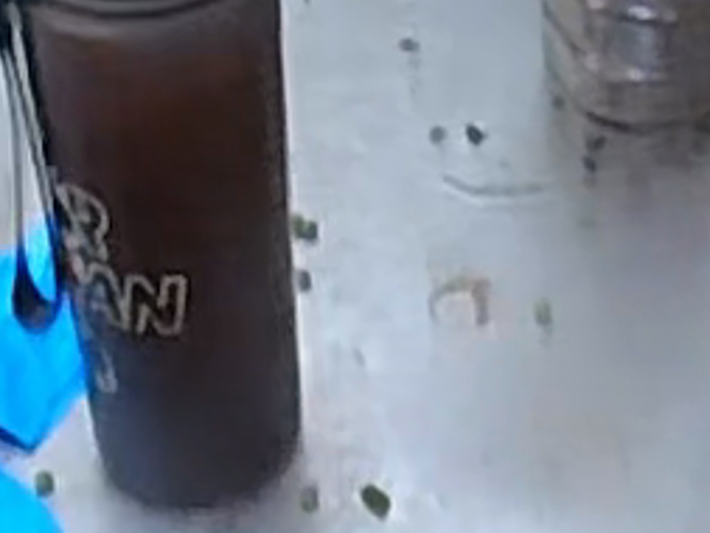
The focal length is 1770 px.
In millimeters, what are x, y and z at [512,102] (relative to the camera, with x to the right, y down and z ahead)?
(56, -59, 646)

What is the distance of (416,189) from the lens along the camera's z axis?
615 mm

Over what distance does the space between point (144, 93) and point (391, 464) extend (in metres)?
0.160

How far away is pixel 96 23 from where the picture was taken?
0.414m

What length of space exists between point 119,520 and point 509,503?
0.378 feet

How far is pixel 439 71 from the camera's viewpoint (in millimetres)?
658

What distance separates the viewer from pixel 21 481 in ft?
1.734

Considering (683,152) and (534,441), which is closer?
(534,441)

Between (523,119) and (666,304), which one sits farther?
(523,119)

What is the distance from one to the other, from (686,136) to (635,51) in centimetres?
3.8

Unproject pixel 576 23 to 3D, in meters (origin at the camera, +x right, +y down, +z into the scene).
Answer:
(0.076, -0.083, 0.622)

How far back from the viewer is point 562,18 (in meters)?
0.626

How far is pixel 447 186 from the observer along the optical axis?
0.615 m

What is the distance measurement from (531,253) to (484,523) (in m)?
0.108

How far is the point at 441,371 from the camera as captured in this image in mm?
561

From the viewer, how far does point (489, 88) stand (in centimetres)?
65.1

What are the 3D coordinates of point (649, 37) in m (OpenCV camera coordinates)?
(0.099, -0.077, 0.610)

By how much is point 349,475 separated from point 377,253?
0.091 metres

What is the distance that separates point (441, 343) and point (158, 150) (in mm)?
160

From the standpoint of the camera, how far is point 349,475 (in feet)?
1.743
